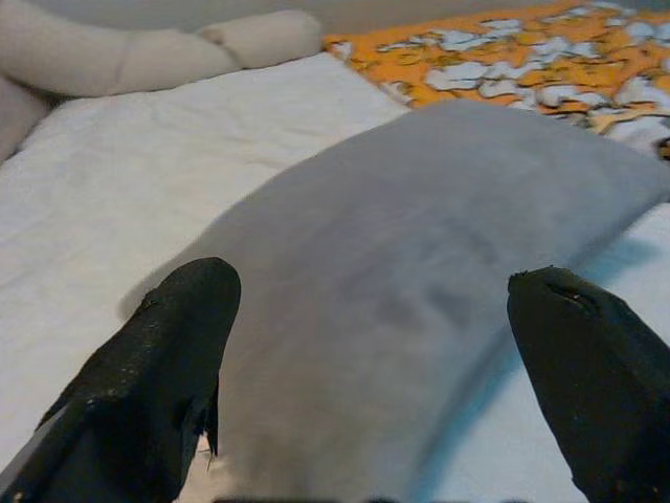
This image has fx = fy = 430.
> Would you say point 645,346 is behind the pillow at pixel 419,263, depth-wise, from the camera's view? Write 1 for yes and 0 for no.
0
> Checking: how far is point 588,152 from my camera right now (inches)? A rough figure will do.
13
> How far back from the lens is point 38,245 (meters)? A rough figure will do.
0.53
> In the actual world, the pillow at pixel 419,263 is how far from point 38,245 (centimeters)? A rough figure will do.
51
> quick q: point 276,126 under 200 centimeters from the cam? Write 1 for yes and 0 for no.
1
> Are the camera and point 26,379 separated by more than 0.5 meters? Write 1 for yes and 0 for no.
0
